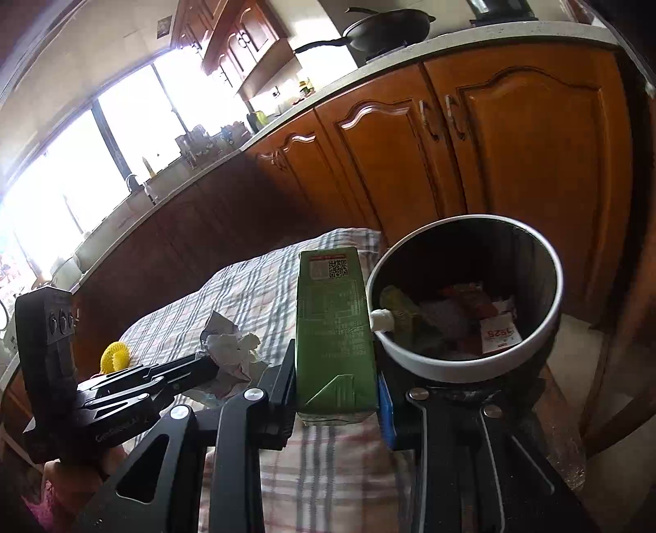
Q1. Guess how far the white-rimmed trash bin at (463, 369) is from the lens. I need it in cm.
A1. 15.4 cm

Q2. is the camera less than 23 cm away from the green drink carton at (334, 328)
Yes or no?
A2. Yes

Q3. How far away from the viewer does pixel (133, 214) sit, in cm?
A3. 147.9 cm

